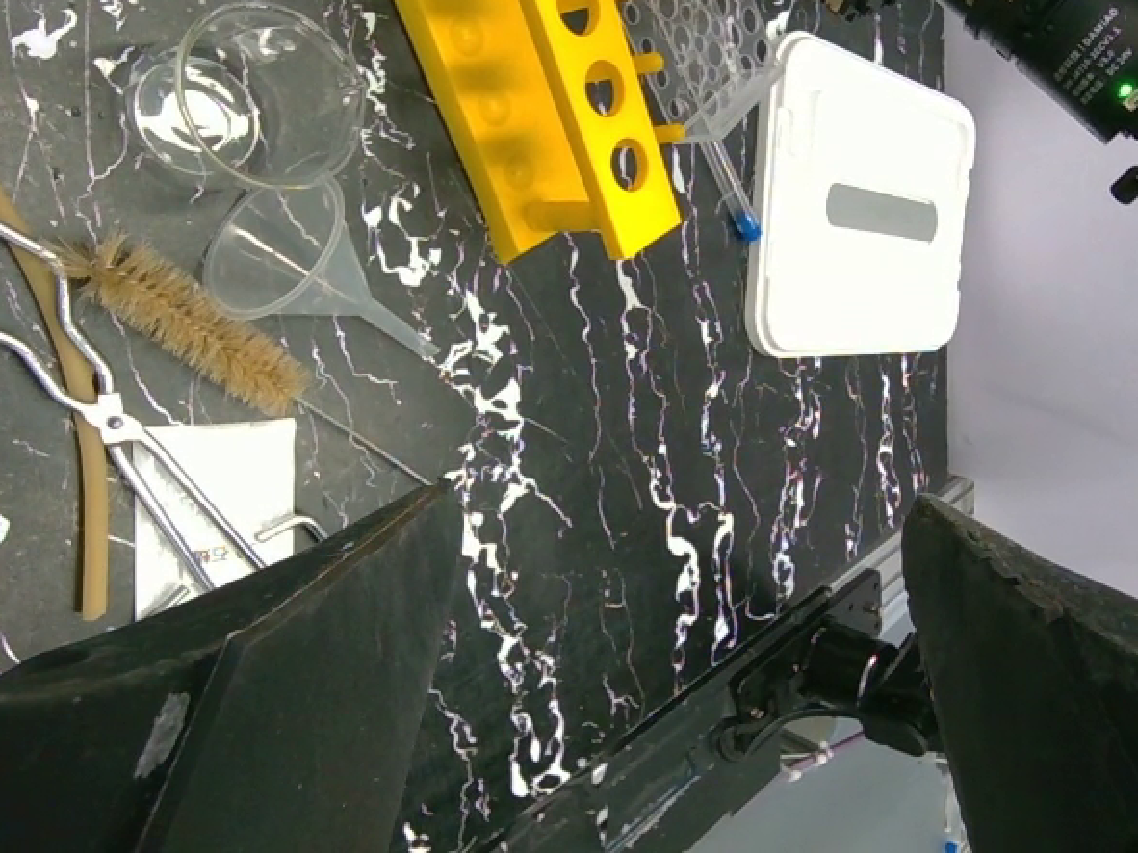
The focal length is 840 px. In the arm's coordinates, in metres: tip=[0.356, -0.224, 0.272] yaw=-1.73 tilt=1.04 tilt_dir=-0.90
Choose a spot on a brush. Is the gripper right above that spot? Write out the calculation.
Brush: pixel (155, 299)
Where the gripper would land: (198, 368)
Gap right in the image ≈ -0.012 m
Gap up in the image ≈ 0.026 m
Image right, in the arm's axes = (cos(yaw), sin(yaw)) = (cos(-1.73), sin(-1.73)) = (-0.159, -0.987)
Image up, in the arm's axes = (-sin(yaw), cos(yaw)) = (0.987, -0.159)
Move = gap right × image right + gap up × image up = -0.012 × (-0.159, -0.987) + 0.026 × (0.987, -0.159) = (0.028, 0.008) m
Target = tip + move = (0.356, -0.224) + (0.028, 0.008) = (0.384, -0.216) m
Distance to move = √(0.028² + 0.008²) = 0.029 m
Lined up (within 0.02 m)? 0.029 ≥ 0.02, so no
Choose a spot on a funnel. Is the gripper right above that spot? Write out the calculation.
Funnel: pixel (280, 260)
Where the gripper would land: (198, 368)
Gap right in the image ≈ 0.038 m
Gap up in the image ≈ 0.039 m
Image right, in the arm's axes = (cos(yaw), sin(yaw)) = (cos(-1.73), sin(-1.73)) = (-0.159, -0.987)
Image up, in the arm's axes = (-sin(yaw), cos(yaw)) = (0.987, -0.159)
Move = gap right × image right + gap up × image up = 0.038 × (-0.159, -0.987) + 0.039 × (0.987, -0.159) = (0.032, -0.044) m
Target = tip + move = (0.356, -0.224) + (0.032, -0.044) = (0.388, -0.268) m
Distance to move = √(0.032² + (-0.044)²) = 0.054 m
Lined up (within 0.02 m)? 0.054 ≥ 0.02, so no
